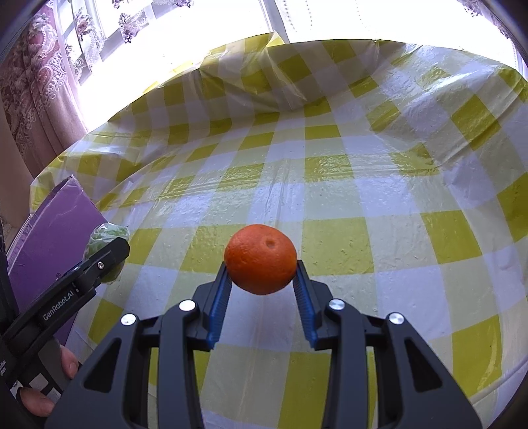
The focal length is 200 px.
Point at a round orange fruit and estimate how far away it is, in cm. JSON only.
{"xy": [259, 255], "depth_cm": 10.0}
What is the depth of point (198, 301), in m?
0.08
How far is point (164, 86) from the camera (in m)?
0.39
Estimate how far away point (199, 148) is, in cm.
39.6
